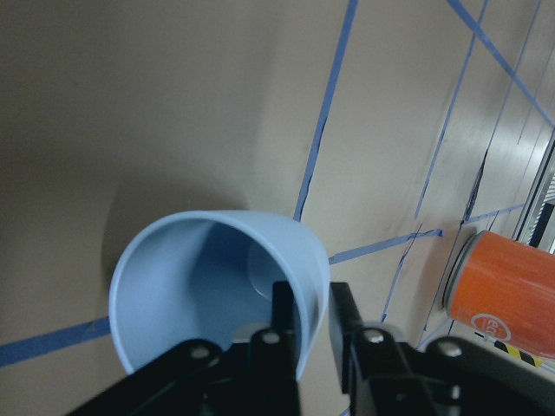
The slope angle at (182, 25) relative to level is 0°.
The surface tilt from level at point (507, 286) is 83°.
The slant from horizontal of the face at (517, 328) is 79°.
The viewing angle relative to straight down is 54°.
